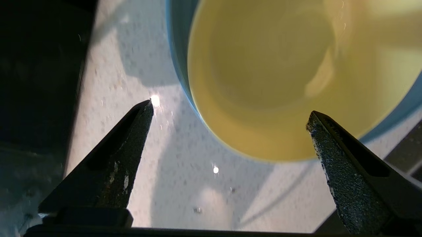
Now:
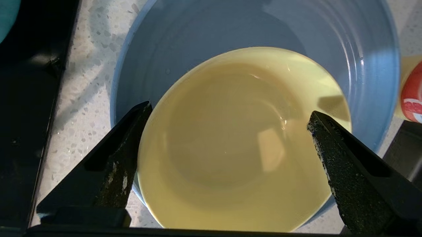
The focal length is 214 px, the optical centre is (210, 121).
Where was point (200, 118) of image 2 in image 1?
[248, 20]
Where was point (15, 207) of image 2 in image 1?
[56, 97]
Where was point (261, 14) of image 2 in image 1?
out of view
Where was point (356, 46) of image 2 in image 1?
out of view
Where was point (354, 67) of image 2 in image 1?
out of view
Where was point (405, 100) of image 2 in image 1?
out of view
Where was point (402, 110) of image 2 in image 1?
out of view
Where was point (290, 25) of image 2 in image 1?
out of view
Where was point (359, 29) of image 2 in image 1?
out of view
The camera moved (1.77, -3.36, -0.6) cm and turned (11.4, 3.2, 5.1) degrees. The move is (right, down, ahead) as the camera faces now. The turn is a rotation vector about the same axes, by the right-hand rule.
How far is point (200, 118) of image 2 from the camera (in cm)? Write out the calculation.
Same point in image 1: (248, 20)
Lens distortion: small
Corrected for the turn = (248, 20) rotated by (-11.4, -3.2, -5.1) degrees = (227, 66)
Shift in y = 66 - 118 = -52 px
Pixels from centre = 66 - 121 = -55 px
Depth = (focal length · move down - pixels from centre · move ahead) / shift = (214 · (-3.36) - (-55) · (-0.6)) / (-52) = (-719.04 - 33) / (-52) = -752.04 / (-52) = 14.5 cm
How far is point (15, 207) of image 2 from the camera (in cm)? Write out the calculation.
Same point in image 1: (56, 97)
Lens distortion: small
Corrected for the turn = (56, 97) rotated by (-11.4, -3.2, -5.1) degrees = (37, 155)
Shift in y = 155 - 207 = -52 px
Pixels from centre = 155 - 121 = 34 px
Depth = (focal length · move down - pixels from centre · move ahead) / shift = (214 · (-3.36) - 34 · (-0.6)) / (-52) = (-719.04 - (-20.4)) / (-52) = -698.64 / (-52) = 13.4 cm
